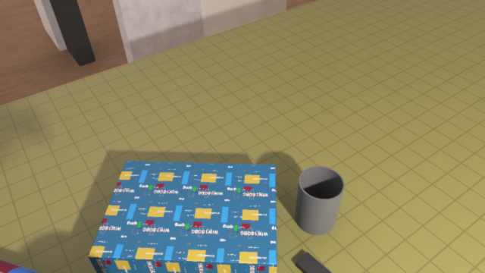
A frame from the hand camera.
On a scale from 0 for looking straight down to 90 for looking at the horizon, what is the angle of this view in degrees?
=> Around 48 deg
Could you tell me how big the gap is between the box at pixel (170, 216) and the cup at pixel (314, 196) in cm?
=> Around 2.5 centimetres
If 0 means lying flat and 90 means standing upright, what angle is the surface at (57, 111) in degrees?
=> Around 0 deg
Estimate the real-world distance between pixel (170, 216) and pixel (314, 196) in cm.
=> Around 18.1 centimetres
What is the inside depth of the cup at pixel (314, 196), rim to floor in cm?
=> Around 6.3 centimetres
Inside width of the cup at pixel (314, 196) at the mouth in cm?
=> Around 4.7 centimetres
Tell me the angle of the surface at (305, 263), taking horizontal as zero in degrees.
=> Around 0 deg
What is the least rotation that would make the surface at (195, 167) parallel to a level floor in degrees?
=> Around 0 deg
